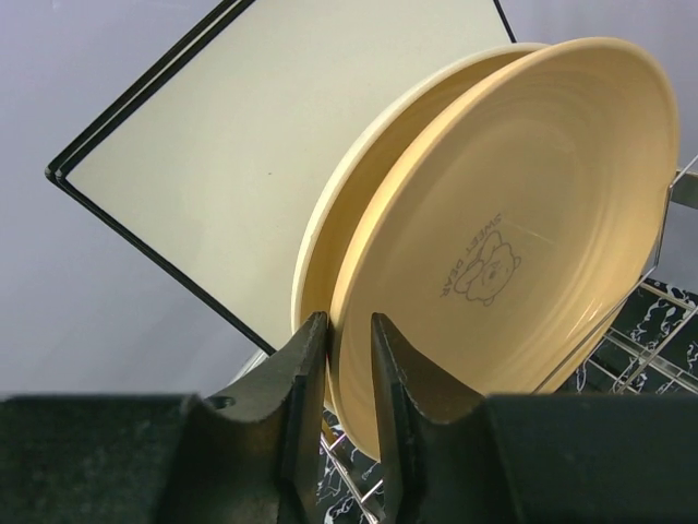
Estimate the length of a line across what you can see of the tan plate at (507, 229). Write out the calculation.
True span ≈ 18.2 cm
Opposite edges: (354, 443), (641, 49)
Span in pixels = √((641 − 354)² + (443 − 49)²) = 487 px
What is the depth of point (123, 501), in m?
0.029
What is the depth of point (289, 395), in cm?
7.8
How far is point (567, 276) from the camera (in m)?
0.237
